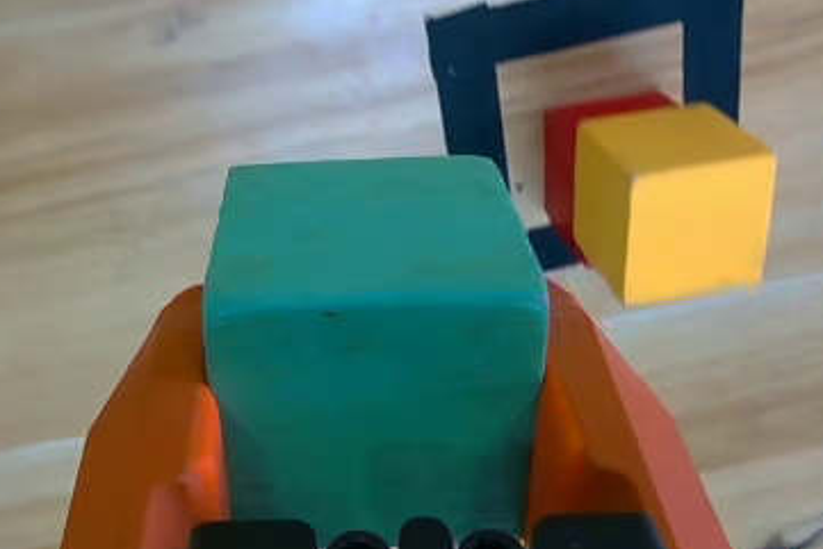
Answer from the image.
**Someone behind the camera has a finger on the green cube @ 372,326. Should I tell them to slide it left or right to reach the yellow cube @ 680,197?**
right

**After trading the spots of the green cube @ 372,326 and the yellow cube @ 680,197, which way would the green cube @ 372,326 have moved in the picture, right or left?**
right

